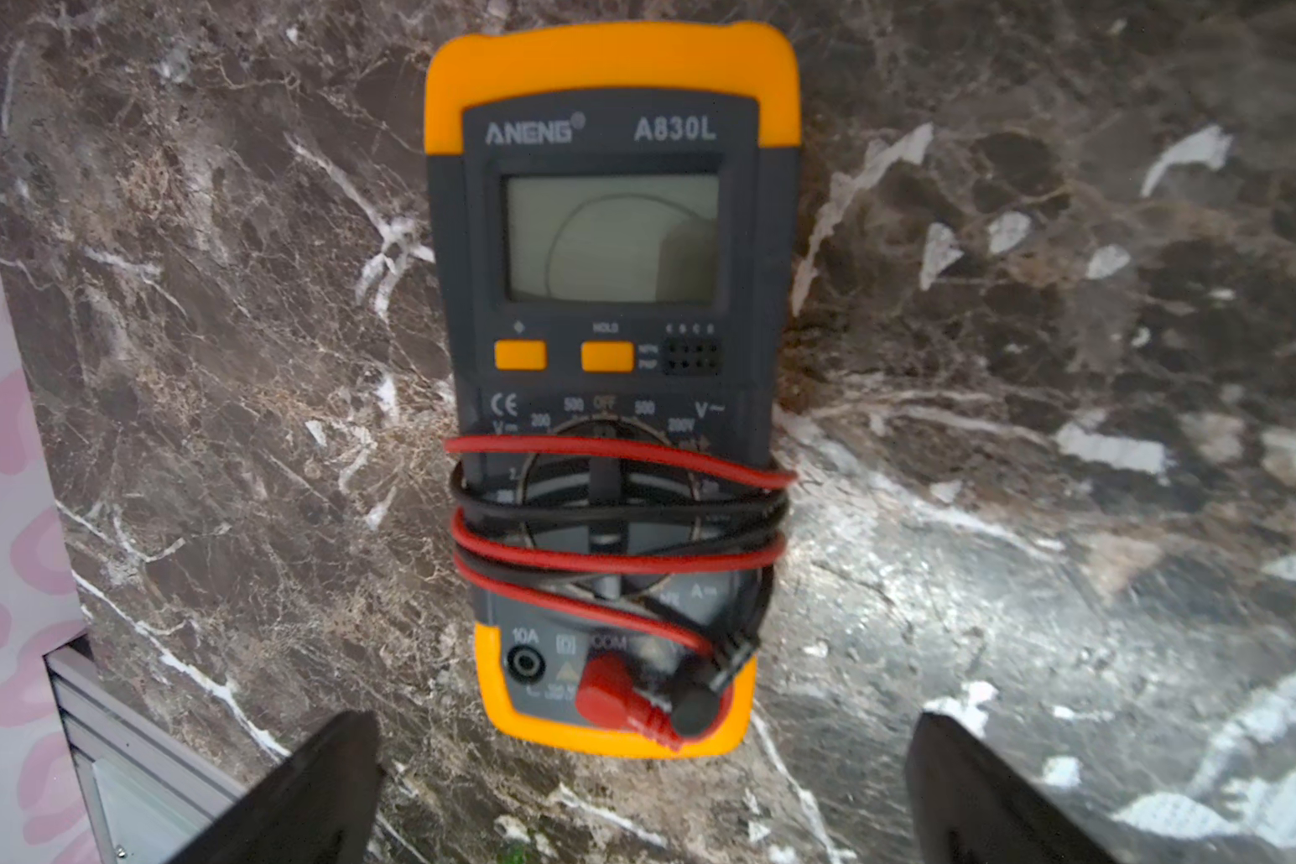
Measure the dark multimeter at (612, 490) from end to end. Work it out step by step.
Actual span ≈ 13.6 cm
Edges: (612, 23), (612, 754)
Span in the image = 754 − 23 = 731 px
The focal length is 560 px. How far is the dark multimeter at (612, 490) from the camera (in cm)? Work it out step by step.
Depth = focal length × actual span / span in the image = 560 × 13.6 / 731 = 10.4 cm
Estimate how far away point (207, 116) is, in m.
0.184
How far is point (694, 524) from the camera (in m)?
0.107
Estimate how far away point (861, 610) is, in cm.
14.4
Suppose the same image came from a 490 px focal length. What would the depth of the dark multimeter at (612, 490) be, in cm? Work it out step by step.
Depth = focal length × actual span / span in the image = 490 × 13.6 / 731 = 9.1 cm
